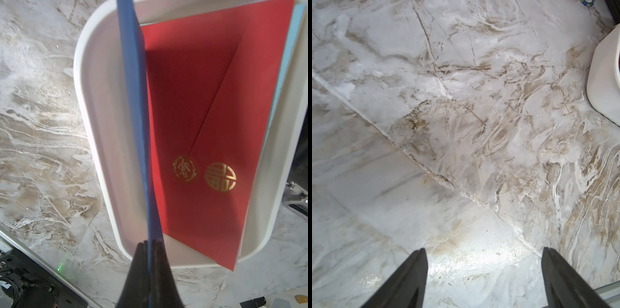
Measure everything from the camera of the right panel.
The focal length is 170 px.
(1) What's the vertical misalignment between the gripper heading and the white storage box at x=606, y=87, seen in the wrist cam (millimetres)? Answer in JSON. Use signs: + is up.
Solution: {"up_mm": 60}
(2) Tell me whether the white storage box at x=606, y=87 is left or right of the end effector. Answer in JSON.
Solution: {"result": "right"}
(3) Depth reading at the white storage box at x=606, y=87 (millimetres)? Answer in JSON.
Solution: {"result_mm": 266}
